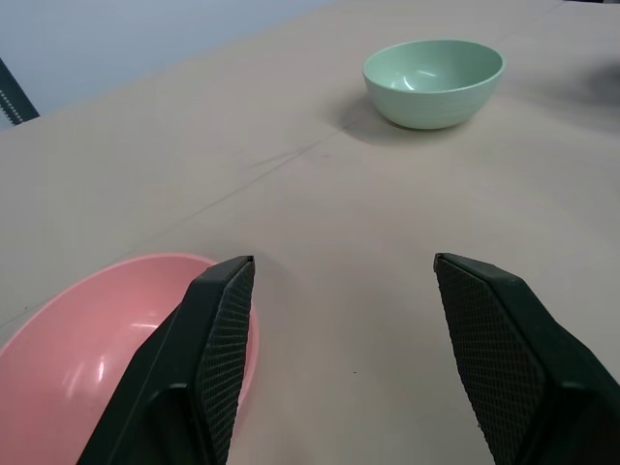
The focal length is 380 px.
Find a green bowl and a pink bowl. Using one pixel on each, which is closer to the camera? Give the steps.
Green bowl: at (427, 84), depth ≈ 41.9 cm
Pink bowl: at (63, 363), depth ≈ 22.0 cm
Depths: 22.0 < 41.9
Answer: pink bowl
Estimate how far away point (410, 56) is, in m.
0.411
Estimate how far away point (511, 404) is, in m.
0.066
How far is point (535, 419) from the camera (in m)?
0.060
